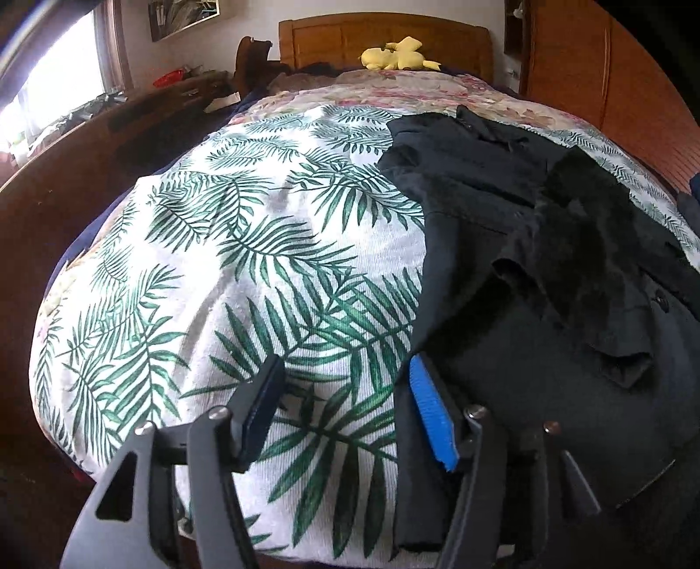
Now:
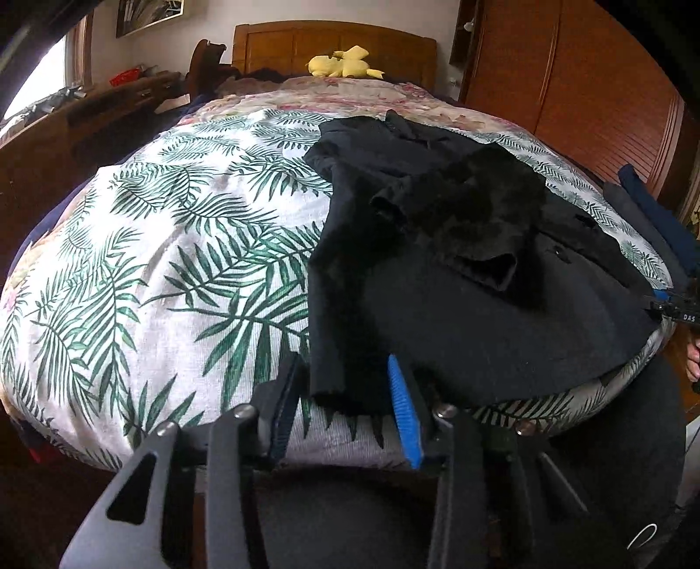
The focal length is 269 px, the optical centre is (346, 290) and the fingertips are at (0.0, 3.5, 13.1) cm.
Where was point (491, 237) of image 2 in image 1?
[617, 305]
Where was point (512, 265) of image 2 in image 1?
[644, 359]
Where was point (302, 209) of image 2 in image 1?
[388, 249]
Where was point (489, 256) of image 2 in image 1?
[626, 351]
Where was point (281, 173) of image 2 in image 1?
[354, 191]
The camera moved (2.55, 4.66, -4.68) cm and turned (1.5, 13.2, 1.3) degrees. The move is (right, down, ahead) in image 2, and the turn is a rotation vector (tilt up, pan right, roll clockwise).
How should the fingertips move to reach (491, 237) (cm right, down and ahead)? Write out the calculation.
Match in image 1: (617, 305)
Lens distortion: too large to triangulate
Depth ≈ 16.4 cm
Right of the camera ≈ 10.0 cm
Down from the camera ≈ -3.7 cm
From the fingertips = (right, down, depth) − fingertips = (10.0, -3.7, 16.4) − (0.0, 3.5, 13.1) = (10.0, -7.2, 3.3) cm
If I closed now, would that point be between the fingertips? no
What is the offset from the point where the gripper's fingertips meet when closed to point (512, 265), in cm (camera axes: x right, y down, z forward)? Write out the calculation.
Match in image 1: (644, 359)
Lens distortion: too large to triangulate
Depth ≈ 14.1 cm
Right of the camera ≈ 10.2 cm
Down from the camera ≈ -1.5 cm
From the fingertips = (right, down, depth) − fingertips = (10.2, -1.5, 14.1) − (0.0, 3.5, 13.1) = (10.2, -5.0, 1.0) cm
If I closed now, would that point be between the fingertips? no
